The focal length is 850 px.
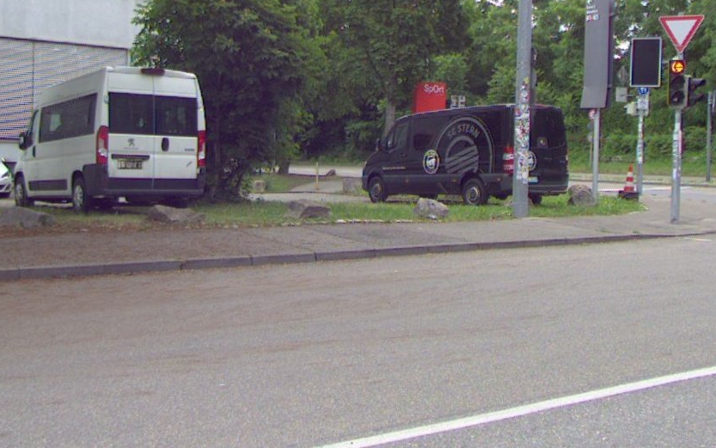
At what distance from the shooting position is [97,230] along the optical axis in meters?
11.6

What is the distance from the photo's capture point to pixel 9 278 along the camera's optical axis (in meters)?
8.83

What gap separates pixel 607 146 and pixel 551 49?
9.83 m

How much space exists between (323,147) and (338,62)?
41105 mm

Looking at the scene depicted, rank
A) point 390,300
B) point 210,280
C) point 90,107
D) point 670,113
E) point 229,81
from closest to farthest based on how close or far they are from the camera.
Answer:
1. point 390,300
2. point 210,280
3. point 90,107
4. point 229,81
5. point 670,113

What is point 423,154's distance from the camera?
21.1 metres

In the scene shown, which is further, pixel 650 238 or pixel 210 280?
pixel 650 238

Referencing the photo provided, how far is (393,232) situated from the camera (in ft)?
42.9

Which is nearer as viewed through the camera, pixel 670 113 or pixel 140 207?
pixel 140 207

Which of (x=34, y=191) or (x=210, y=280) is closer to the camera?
(x=210, y=280)

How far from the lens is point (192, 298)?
8.12 m

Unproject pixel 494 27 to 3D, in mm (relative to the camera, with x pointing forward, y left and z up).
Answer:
(59948, -9460, 13247)

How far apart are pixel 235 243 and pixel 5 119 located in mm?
19694

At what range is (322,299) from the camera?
8.31 metres

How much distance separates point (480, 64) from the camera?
66902 millimetres

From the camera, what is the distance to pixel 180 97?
14.4 meters

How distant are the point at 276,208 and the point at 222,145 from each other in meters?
3.74

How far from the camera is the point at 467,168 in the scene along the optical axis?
66.7ft

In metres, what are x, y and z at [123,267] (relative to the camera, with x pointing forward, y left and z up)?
(9.73, 2.76, -0.50)

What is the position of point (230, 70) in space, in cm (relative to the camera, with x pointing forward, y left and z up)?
(1711, 264, 304)

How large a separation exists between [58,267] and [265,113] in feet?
33.3

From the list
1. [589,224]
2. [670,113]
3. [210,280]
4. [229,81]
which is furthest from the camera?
[670,113]

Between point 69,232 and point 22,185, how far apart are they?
19.2 ft
